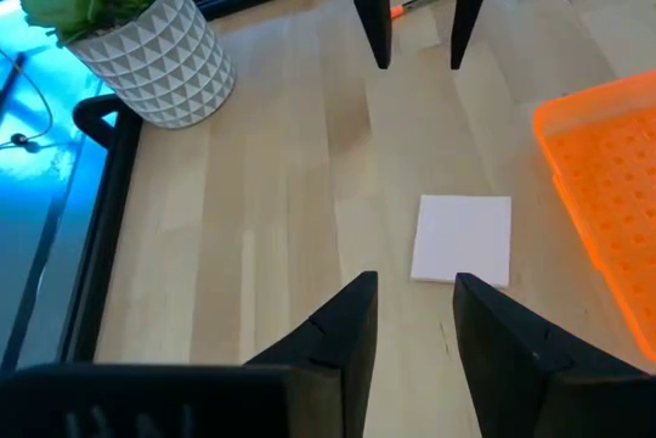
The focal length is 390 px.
Swiping on a touchscreen showing this image from the orange lid at (645, 207) straight over to the potted green plant at (159, 61), would the swipe go left or right?
Left
Moving the orange lid at (645, 207) the least distance sideways to touch a side border, which border, left or right, would it touch?
Right
Would nudging the camera leftward bring the potted green plant at (159, 61) closer to the middle of the view?
Yes
